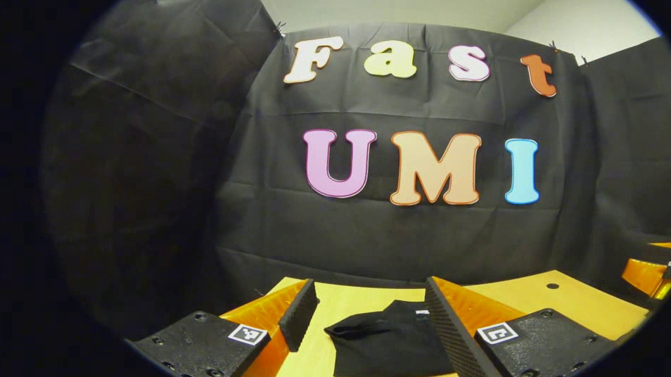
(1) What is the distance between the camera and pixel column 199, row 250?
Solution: 31.4 inches
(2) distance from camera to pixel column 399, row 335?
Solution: 14.9 inches
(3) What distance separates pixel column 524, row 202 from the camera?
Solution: 24.4 inches
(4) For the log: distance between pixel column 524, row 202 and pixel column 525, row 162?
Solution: 7.0 inches
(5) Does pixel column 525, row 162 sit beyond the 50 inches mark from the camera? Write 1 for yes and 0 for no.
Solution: 0
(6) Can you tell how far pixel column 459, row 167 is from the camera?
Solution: 27.5 inches
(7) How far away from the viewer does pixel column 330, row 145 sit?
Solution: 33.7 inches
